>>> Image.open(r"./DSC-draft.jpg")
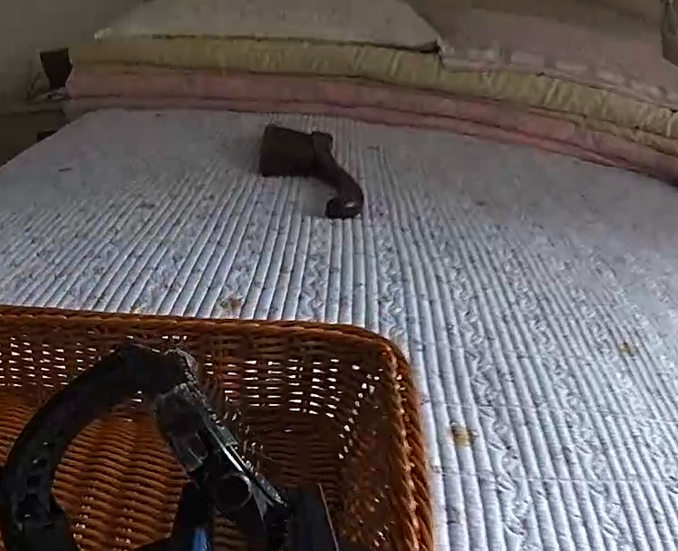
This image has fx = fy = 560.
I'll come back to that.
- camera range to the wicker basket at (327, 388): 30.3 centimetres.
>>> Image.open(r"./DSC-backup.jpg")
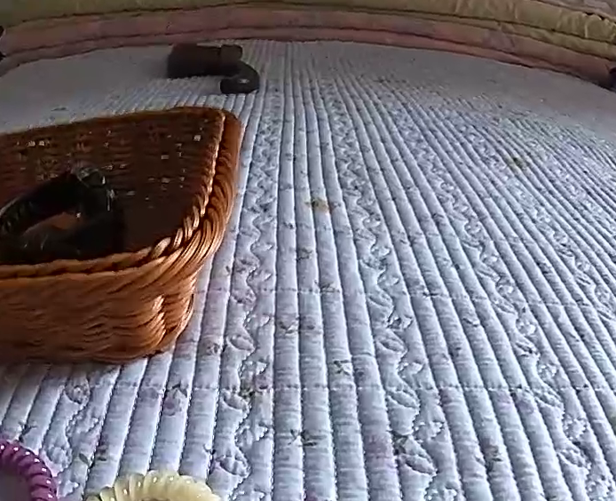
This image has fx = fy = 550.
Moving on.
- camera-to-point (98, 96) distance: 65.7 centimetres.
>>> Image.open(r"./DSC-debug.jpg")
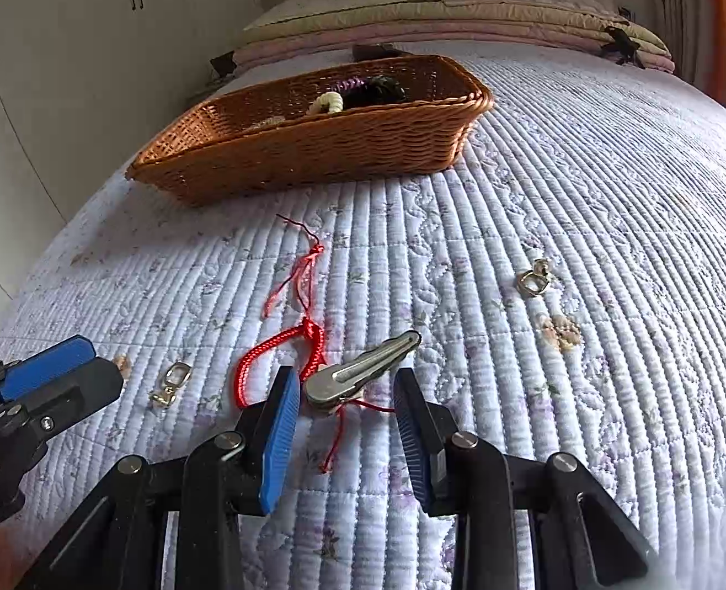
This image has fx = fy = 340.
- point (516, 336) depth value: 13.8 centimetres.
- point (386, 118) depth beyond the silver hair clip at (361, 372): 4.4 centimetres.
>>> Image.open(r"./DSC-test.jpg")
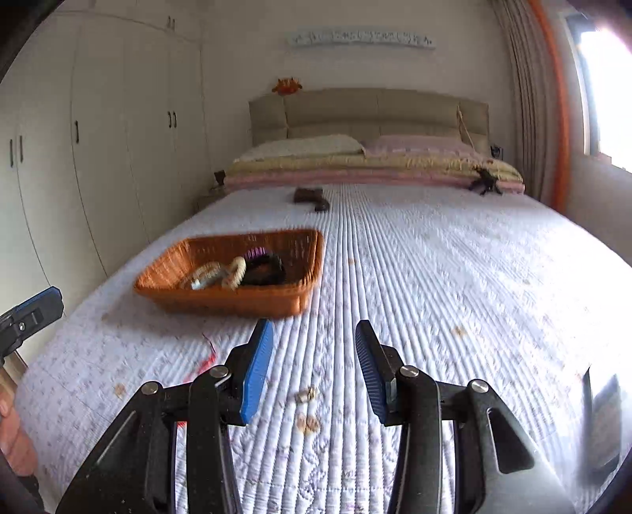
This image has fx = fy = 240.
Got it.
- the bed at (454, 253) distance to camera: 43.8 centimetres.
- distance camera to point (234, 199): 101.8 centimetres.
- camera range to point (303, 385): 22.1 centimetres.
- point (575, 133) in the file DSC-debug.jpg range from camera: 27.0 centimetres.
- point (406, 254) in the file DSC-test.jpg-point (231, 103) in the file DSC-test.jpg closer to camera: Point (406, 254) in the file DSC-test.jpg.
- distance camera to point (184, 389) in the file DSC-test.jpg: 6.8 centimetres.
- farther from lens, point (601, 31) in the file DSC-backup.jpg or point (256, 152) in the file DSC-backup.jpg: Point (601, 31) in the file DSC-backup.jpg.
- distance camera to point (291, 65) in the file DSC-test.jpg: 143.7 centimetres.
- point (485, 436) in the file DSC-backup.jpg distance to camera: 19.0 centimetres.
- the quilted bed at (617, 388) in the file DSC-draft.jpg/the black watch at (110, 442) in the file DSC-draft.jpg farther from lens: The quilted bed.
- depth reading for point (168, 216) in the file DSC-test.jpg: 147.5 centimetres.
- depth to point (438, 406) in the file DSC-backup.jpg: 20.4 centimetres.
